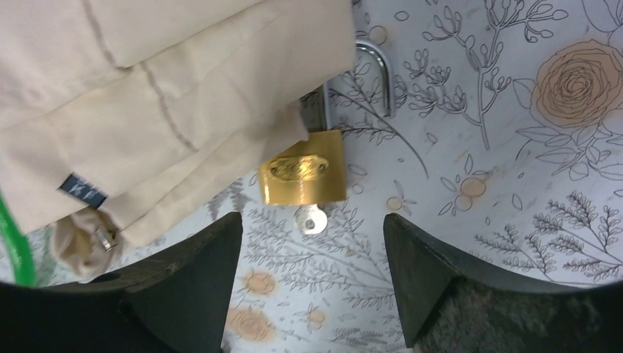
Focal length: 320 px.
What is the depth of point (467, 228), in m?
0.178
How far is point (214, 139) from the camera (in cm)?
14.6
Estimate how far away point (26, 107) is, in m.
0.148
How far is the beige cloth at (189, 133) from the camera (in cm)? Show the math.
Actual size ≈ 7.5 cm
Endpoints: (159, 52), (212, 195)
Apparent size = √((212 - 159)² + (195 - 52)²) = 153 px
Depth = focal length × actual size / apparent size = 320 × 7.5 / 153 = 15.7 cm
